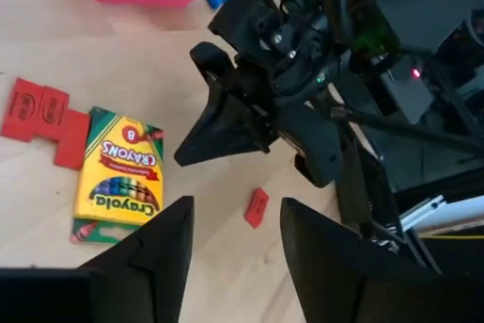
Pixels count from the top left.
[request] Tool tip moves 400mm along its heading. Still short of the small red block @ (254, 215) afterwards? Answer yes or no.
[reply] no
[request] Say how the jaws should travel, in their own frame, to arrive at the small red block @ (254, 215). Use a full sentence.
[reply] In gripper coordinates, the offset from the fingertips to the small red block @ (254, 215) is 1.7in to the right, 5.1in down and 8.4in forward.
